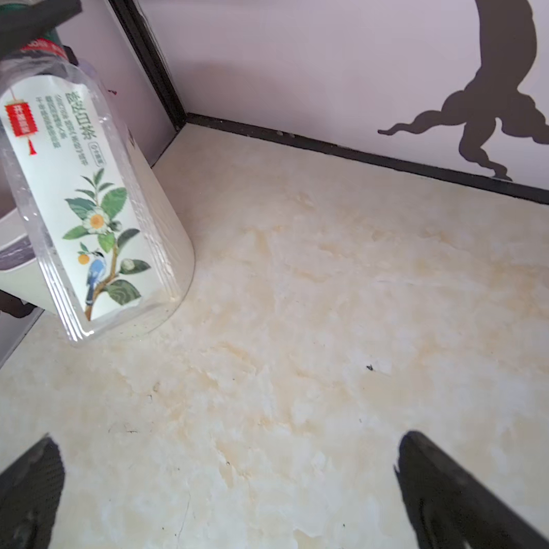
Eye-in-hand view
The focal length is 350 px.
What is the distance between the camera and the held bottle at pixel (79, 202)? Tell me briefly.
From the lens, the held bottle at pixel (79, 202) is about 17.4cm away.
is it lined up with the held bottle at pixel (79, 202) within 4.6cm or not
no
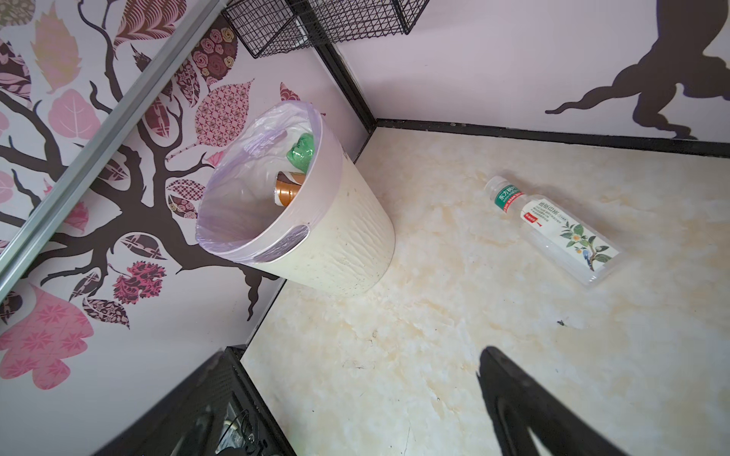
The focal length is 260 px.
What is the distance between the camera and the bin at pixel (335, 244)? Tell me briefly.
From the lens, the bin at pixel (335, 244) is about 39.4cm away.
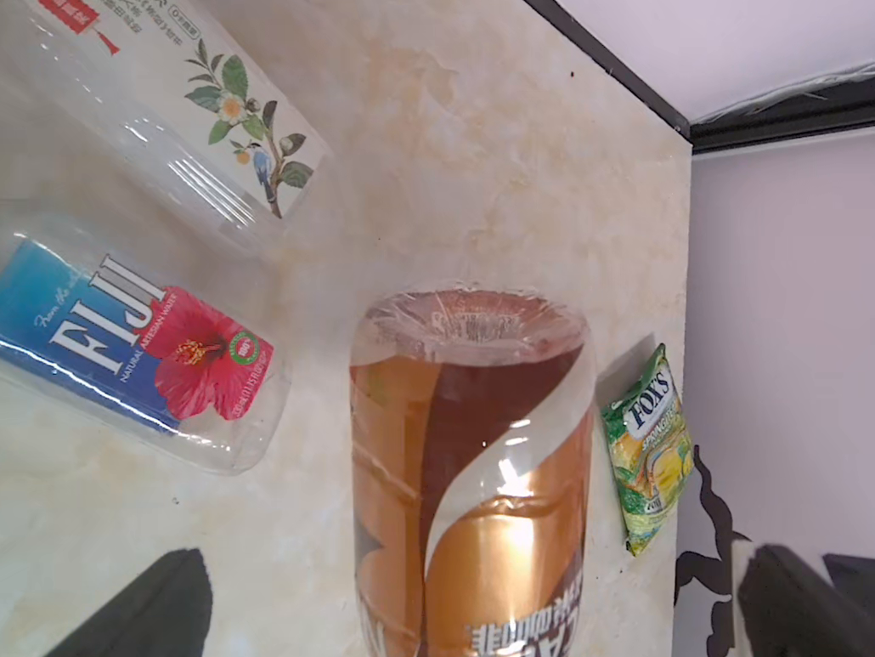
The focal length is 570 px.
What is the distance between the camera and the white label at pixel (167, 74)? Tell me briefly.
From the lens, the white label at pixel (167, 74) is about 20.9cm away.
